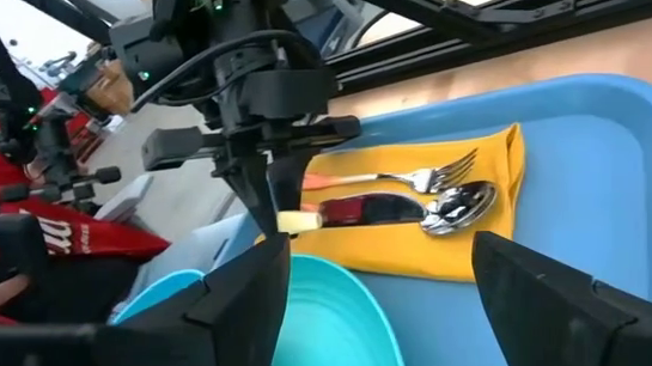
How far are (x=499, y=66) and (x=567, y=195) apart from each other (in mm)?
164

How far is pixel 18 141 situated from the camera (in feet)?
2.42

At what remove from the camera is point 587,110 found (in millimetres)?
252

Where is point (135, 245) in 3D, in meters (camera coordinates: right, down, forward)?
(-0.484, 0.160, 0.999)

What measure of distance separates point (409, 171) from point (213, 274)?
25.6 centimetres

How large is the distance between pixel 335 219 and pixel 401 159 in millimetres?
76

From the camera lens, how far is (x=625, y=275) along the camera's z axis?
18.6cm

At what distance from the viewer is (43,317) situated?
723 mm

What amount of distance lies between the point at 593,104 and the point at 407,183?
0.14 m

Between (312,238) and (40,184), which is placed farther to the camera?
(40,184)

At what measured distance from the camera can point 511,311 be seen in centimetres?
8.3

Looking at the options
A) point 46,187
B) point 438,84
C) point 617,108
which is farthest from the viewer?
point 46,187

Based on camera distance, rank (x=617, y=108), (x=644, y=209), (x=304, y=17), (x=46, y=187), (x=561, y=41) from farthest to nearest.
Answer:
1. (x=304, y=17)
2. (x=46, y=187)
3. (x=561, y=41)
4. (x=617, y=108)
5. (x=644, y=209)

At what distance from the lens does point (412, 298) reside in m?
0.25

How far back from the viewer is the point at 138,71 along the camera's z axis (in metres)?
0.32

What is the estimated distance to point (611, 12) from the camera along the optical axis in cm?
28.8

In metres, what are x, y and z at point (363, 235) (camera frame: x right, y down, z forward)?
(0.029, 0.041, 0.302)

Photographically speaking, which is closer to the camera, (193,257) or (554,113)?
(554,113)

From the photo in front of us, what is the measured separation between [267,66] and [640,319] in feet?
0.91

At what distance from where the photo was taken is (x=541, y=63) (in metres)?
0.32

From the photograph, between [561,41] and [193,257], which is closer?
[561,41]

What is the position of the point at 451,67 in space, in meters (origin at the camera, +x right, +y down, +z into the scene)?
(0.129, -0.118, 0.387)

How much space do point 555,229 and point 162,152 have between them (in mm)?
262
